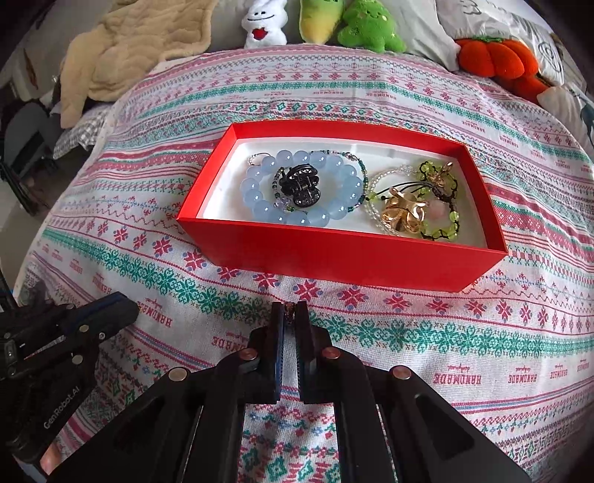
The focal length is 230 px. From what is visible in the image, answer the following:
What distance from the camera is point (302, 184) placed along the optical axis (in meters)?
0.124

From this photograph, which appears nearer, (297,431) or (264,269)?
(297,431)

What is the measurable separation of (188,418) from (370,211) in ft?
0.418

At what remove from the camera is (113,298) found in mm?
121

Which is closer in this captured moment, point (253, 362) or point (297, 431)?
point (253, 362)

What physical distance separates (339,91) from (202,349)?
0.322 meters

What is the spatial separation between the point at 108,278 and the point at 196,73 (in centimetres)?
41.9

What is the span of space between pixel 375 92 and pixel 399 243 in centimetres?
25.8

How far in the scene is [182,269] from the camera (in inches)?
5.87

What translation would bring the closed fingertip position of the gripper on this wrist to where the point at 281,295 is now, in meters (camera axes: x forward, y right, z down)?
(0.008, -0.006, -0.009)

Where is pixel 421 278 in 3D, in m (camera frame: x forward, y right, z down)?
(0.115, 0.076, 0.016)

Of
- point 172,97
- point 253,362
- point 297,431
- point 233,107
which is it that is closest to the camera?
point 253,362

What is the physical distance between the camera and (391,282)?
126 millimetres

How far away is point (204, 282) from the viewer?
15.3cm

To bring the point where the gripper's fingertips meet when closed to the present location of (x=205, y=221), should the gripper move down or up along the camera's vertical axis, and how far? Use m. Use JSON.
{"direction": "up", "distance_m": 0.051}

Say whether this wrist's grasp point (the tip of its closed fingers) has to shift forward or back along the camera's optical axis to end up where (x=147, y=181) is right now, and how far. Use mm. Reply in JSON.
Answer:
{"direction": "forward", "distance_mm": 67}

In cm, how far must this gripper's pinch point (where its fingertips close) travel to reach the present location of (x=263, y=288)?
2.5

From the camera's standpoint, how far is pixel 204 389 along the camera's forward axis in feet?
0.199

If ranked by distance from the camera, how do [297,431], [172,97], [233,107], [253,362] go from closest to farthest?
[253,362], [297,431], [233,107], [172,97]

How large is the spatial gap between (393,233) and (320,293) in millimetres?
56

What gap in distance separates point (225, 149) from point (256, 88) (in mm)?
223

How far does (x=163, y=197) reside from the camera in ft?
0.571

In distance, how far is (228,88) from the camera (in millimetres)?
292

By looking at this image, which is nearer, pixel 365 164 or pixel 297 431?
pixel 297 431

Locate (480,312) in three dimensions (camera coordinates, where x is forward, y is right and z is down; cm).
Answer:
(10.5, 12.3, 4.0)

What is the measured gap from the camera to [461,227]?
10.8 centimetres

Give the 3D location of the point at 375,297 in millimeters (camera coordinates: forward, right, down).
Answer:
(130, 51, 28)
